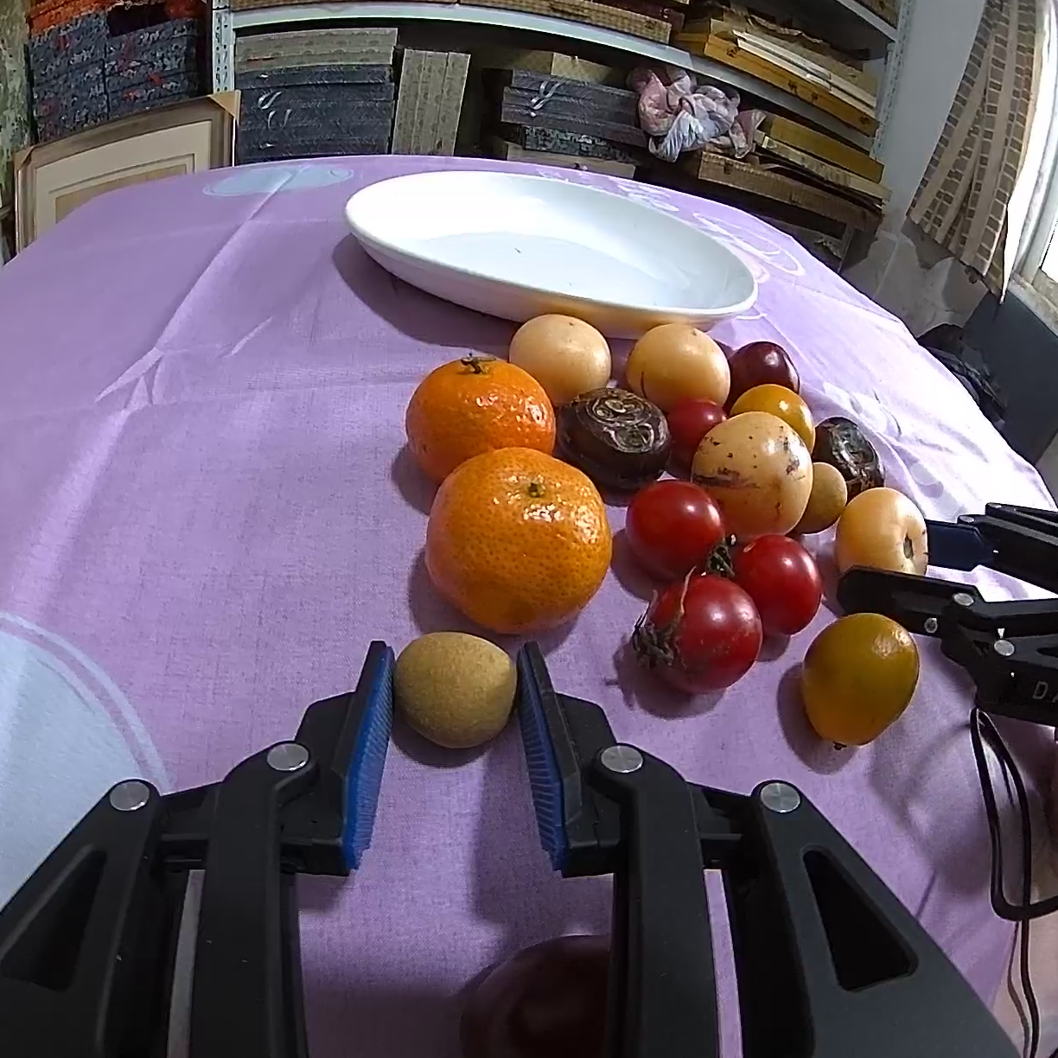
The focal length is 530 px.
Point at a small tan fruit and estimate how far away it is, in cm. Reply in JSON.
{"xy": [455, 685], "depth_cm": 10.9}
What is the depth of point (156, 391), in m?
0.20
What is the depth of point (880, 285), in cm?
121.0
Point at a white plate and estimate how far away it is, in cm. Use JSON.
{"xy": [504, 244], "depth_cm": 31.7}
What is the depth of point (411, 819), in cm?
10.9
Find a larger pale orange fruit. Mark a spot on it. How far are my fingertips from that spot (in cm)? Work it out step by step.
Where the fingertips would meet: at (456, 662), depth: about 13.1 cm
Larger pale orange fruit: at (519, 537), depth: about 11.7 cm
Ahead = object depth - fingertip depth = 11.7 - 13.1 = -1.4 cm
Right of the fingertips: about 1.4 cm
Down from the fingertips: about -3.2 cm
Straight-line distance = sqrt(ahead^2 + right^2 + down^2) = sqrt((-1.4)^2 + 1.4^2 + (-3.2)^2) = 3.8 cm
